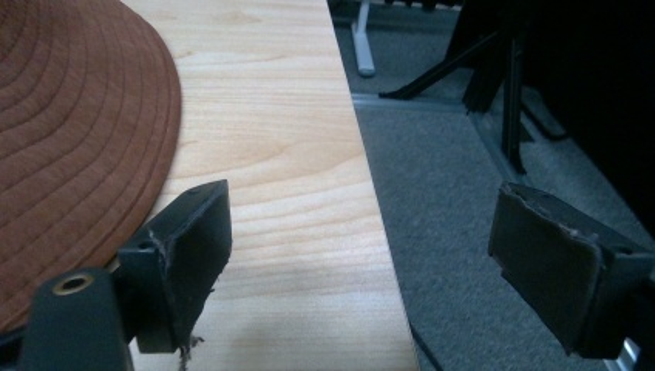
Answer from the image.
In this image, the depth of the floor at pixel (464, 192) is roughly 1036mm.
The actual distance between the spot at pixel (624, 280) and the floor at pixel (464, 192) is close to 1041mm.
The additional distance from the camera to the spot at pixel (390, 155), beyond the spot at pixel (462, 330), is 367mm.
Between the spot at pixel (206, 262) and the spot at pixel (539, 122), the greater distance from the camera belongs to the spot at pixel (539, 122).
The segment joining the spot at pixel (470, 268) and the spot at pixel (257, 309) has a length of 857mm.
